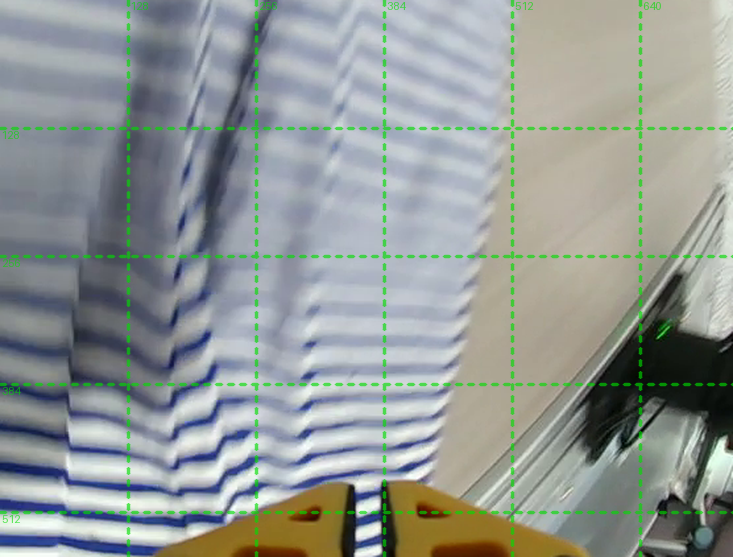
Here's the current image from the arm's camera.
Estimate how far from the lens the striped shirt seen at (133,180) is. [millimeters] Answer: ~110 mm
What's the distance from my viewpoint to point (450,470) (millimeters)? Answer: ~233 mm
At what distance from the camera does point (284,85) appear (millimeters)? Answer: ~131 mm
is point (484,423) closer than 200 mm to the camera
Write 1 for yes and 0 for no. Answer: 0
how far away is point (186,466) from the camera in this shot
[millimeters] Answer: ~136 mm
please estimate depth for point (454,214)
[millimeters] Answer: ~192 mm
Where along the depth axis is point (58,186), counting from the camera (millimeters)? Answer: ~98 mm
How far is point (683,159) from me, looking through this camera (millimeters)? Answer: ~415 mm
